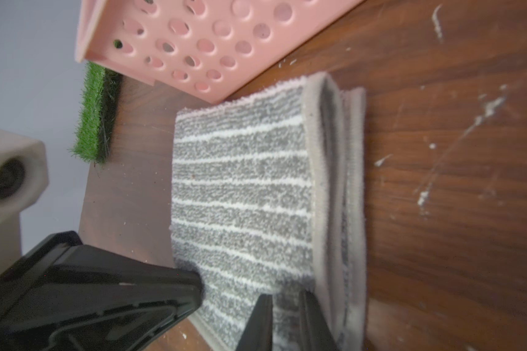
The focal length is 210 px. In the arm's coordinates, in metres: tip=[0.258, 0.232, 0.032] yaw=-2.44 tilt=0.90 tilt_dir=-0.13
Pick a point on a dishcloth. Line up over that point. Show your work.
Dishcloth: pixel (243, 192)
Where the gripper would land: (279, 302)
Error right in the image ≈ -0.023 m
Error up in the image ≈ 0.049 m
Image right, in the arm's axes = (cos(yaw), sin(yaw)) = (cos(-2.44), sin(-2.44)) = (-0.764, -0.645)
Image up, in the arm's axes = (-sin(yaw), cos(yaw)) = (0.645, -0.764)
Move = error right · image right + error up · image up = -0.023 · (-0.764, -0.645) + 0.049 · (0.645, -0.764) = (0.049, -0.023) m
New position = tip + move = (0.258, 0.232) + (0.049, -0.023) = (0.307, 0.209) m
Length of the move = √(0.049² + (-0.023)²) = 0.054 m
Lined up to begin with (within 0.02 m)? 0.054 ≥ 0.02, so no
